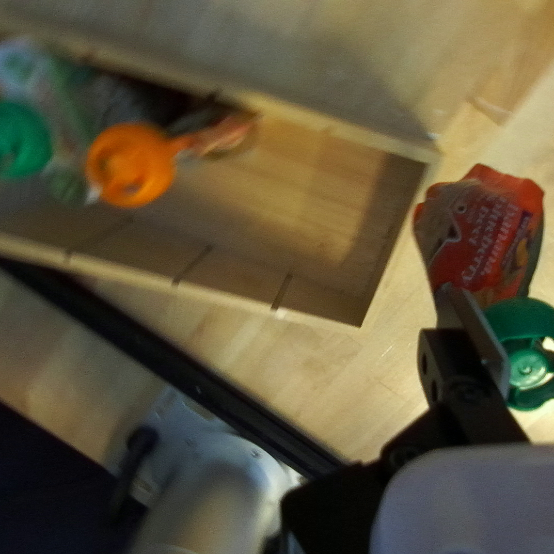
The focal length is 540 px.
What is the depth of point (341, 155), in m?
0.358
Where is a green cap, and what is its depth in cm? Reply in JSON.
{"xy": [5, 130], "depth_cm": 21.6}
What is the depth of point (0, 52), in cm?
23.8
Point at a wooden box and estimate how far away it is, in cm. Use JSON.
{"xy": [267, 235], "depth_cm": 38.6}
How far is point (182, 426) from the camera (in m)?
0.463
